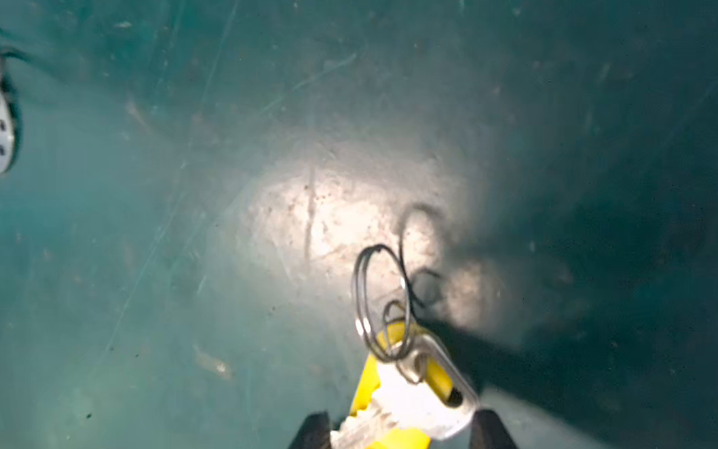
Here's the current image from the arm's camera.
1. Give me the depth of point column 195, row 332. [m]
Around 0.155 metres
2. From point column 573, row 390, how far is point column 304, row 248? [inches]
Around 2.8 inches
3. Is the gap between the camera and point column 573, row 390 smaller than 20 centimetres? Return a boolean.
True
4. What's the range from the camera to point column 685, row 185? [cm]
Around 7.9 centimetres
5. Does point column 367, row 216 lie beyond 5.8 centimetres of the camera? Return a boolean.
True
